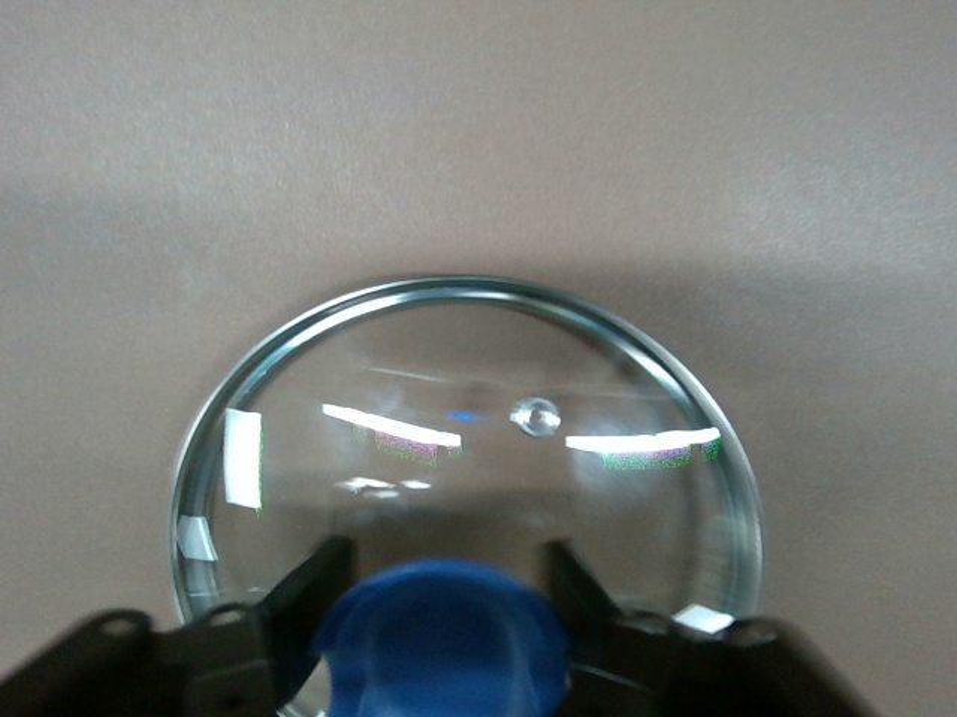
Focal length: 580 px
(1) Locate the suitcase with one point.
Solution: I can't answer that: there isn't a suitcase in the photo.
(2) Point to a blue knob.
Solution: (x=443, y=635)
